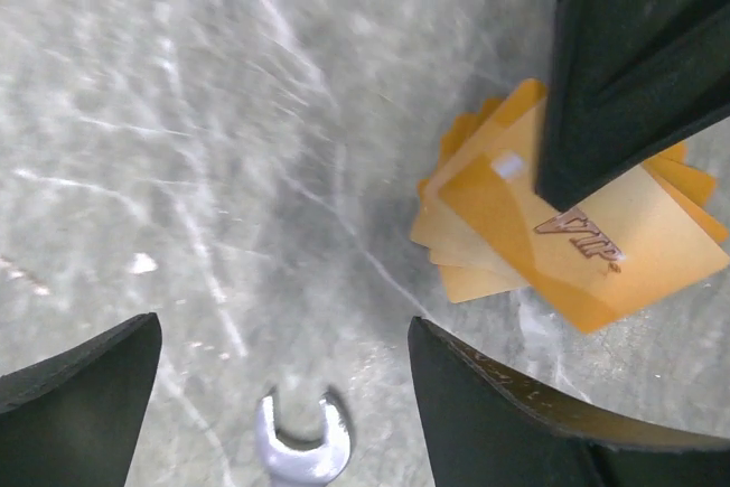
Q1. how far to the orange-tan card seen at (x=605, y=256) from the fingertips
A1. My estimate: 11.7 cm.

